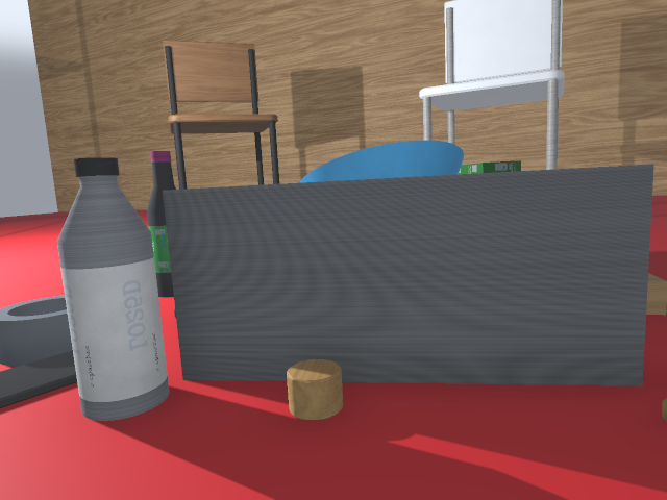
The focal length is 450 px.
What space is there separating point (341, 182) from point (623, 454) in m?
0.26

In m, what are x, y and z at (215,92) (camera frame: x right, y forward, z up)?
(-0.566, 2.171, 0.756)

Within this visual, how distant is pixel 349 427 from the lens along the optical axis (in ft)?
1.04

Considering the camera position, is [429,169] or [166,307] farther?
[166,307]

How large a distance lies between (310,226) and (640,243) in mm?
249

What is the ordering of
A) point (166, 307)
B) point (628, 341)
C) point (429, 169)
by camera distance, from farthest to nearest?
point (166, 307), point (429, 169), point (628, 341)

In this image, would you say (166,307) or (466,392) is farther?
(166,307)

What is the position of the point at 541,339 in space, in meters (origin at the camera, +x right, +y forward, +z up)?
(0.164, 0.358, -0.070)

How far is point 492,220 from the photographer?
349 mm

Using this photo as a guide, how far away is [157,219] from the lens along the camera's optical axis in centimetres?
71.0

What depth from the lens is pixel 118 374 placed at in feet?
1.11

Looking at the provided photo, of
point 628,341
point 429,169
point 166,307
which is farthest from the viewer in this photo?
point 166,307

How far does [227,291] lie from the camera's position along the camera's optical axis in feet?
1.28

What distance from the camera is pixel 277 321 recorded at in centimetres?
38.7

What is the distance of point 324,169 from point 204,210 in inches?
4.76

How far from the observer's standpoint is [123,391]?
0.34 meters

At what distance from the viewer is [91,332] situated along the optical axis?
0.33 m

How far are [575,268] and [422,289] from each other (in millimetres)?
116

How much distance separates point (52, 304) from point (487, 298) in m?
0.50

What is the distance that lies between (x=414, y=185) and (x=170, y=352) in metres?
0.31

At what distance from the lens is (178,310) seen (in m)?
0.40

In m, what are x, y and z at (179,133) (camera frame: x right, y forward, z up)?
(-0.604, 1.782, 0.456)
